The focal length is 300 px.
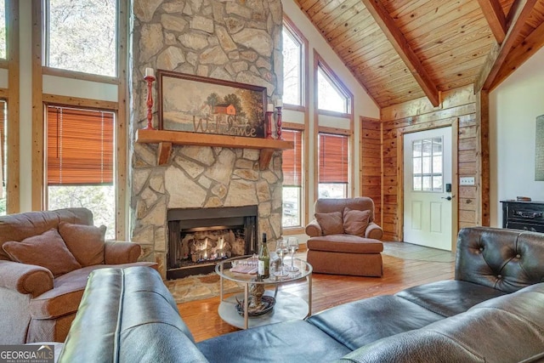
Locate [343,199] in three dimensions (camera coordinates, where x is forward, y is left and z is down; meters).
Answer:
(4.32, -1.04, 0.26)

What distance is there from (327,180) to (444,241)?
2151 mm

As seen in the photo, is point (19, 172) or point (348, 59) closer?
point (19, 172)

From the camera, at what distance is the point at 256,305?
2334mm

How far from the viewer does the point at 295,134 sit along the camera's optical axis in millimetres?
5062

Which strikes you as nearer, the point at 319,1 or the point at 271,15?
the point at 271,15

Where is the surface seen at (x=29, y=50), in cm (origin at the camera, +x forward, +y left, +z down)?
(332, 271, -146)

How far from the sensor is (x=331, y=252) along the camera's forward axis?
143 inches

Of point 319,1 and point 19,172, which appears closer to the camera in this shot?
point 19,172

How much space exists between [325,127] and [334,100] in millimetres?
634

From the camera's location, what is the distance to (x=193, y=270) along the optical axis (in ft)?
11.3

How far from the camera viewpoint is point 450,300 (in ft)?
5.50

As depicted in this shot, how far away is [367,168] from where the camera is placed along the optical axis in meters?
5.80

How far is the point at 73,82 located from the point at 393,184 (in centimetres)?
533

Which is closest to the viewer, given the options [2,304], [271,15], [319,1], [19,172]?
[2,304]

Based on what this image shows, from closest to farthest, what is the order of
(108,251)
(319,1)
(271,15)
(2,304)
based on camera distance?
(2,304) → (108,251) → (271,15) → (319,1)

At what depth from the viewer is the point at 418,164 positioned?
17.5 feet

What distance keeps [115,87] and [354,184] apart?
4.18 metres

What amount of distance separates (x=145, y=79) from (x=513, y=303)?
321 cm

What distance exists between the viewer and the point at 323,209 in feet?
13.8

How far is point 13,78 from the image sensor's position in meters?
3.24

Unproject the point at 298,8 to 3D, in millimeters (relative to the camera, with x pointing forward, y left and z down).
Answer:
(5047, -455, -2947)

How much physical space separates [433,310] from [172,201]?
265 cm
